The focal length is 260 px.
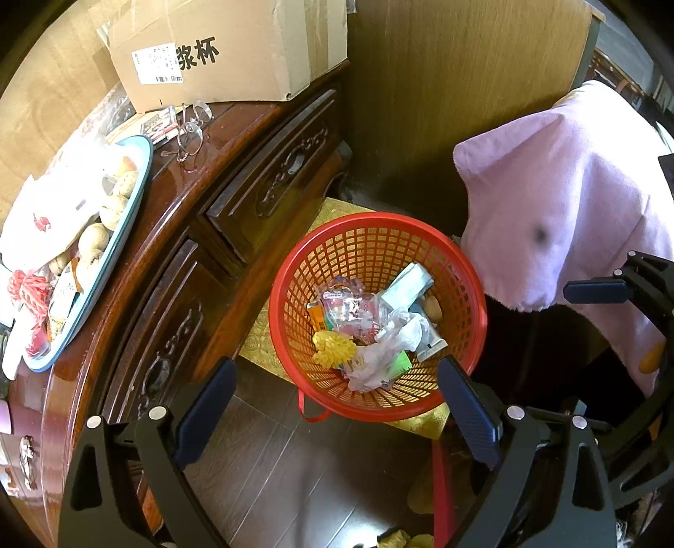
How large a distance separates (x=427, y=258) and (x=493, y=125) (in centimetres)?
33.2

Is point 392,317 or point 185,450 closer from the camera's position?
point 185,450

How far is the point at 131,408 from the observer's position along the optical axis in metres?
0.209

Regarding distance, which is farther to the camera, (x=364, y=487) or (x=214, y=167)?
(x=364, y=487)

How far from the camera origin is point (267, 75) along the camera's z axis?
22.0cm

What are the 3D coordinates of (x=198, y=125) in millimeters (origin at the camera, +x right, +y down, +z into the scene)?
(-177, -203, 245)

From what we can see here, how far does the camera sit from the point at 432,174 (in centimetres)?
54.0

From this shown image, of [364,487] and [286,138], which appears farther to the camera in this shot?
[364,487]

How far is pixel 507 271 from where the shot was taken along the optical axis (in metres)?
0.204

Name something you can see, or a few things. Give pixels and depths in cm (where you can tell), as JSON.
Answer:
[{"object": "pink cloth", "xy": [569, 198]}, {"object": "red mesh basket", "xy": [459, 270]}, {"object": "cardboard box", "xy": [236, 47]}, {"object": "clear candy wrapper", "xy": [346, 308]}, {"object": "dark carved wooden cabinet", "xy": [177, 270], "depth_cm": 24.0}]

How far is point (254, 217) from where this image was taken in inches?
12.93

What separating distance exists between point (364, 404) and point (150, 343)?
0.238 meters

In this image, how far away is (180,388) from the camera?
0.298m

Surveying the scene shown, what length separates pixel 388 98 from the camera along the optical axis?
1.357ft

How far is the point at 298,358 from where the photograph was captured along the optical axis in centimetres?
25.9

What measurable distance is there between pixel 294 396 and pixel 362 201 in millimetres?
544

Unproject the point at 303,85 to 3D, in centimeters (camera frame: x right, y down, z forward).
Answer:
(-4.5, -26.2, 26.1)

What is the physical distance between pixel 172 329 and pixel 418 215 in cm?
65.1
